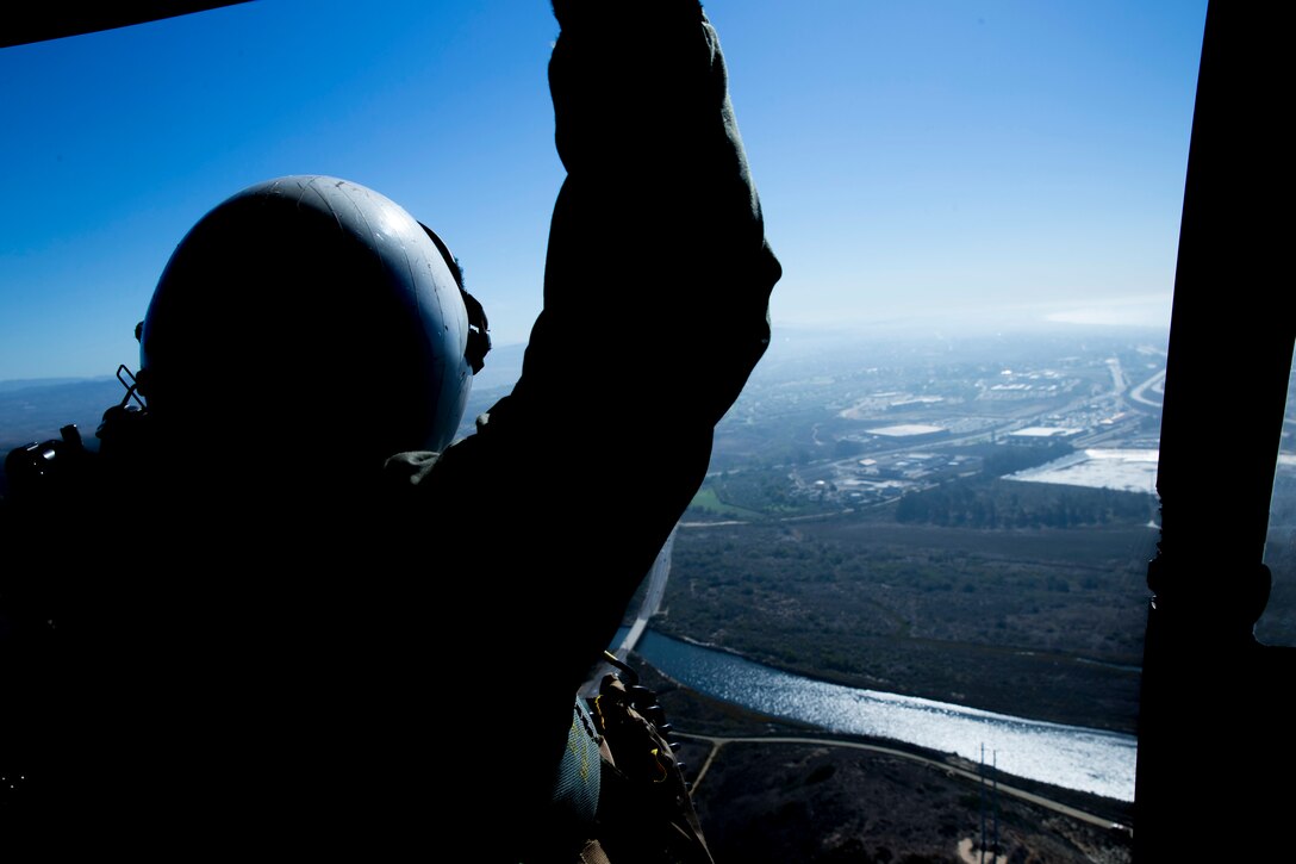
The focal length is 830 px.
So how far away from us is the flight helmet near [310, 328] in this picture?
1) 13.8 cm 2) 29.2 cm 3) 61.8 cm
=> 3
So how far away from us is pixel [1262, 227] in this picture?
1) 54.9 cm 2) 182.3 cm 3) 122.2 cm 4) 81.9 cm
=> 1
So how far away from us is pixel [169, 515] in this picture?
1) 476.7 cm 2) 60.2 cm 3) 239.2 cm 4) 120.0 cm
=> 2
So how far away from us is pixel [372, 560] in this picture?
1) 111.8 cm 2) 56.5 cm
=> 2
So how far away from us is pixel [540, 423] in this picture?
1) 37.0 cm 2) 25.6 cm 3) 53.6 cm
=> 3
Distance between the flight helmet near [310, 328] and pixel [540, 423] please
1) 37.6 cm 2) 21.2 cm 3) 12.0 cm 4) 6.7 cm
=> 2
